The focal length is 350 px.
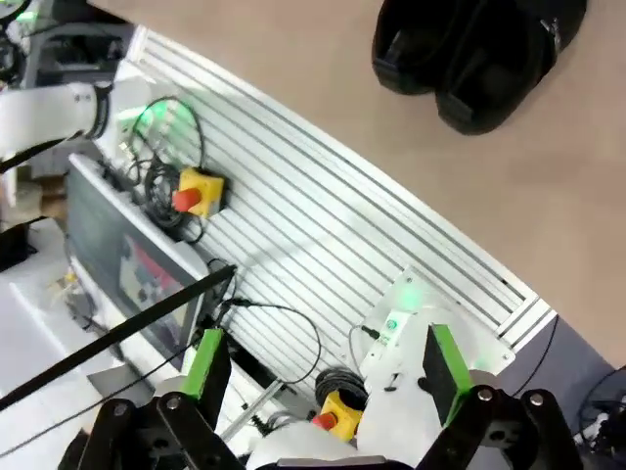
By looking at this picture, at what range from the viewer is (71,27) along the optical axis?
1.207 metres

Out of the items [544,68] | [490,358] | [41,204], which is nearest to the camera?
[544,68]

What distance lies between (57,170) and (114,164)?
91.80 inches

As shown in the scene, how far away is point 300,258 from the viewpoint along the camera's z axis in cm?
63.8

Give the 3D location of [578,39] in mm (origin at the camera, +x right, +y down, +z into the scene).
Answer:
(268, -205, 241)

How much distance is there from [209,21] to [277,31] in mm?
126

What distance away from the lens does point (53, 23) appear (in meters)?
1.094

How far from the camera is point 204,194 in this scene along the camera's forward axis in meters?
0.630

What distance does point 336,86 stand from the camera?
382mm

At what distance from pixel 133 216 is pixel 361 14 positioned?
2.230 ft

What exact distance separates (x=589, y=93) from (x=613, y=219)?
134 mm

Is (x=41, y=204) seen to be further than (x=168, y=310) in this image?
Yes

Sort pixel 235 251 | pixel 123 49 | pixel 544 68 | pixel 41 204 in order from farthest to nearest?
pixel 41 204, pixel 123 49, pixel 235 251, pixel 544 68

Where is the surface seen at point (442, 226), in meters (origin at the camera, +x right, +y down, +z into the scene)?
(0.195, -0.024, 0.511)

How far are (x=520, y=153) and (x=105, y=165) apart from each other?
36.94 inches

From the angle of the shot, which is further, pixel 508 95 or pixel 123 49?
pixel 123 49

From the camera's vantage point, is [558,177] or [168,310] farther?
[168,310]

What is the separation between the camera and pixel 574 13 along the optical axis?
0.696 ft

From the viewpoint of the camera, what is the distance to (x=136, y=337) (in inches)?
37.05

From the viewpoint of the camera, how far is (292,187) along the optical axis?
606mm

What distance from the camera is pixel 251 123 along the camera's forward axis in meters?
0.612

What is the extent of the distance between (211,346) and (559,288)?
14.60 inches

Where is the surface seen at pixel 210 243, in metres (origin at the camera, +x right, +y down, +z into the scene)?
(-0.221, 0.002, 0.739)
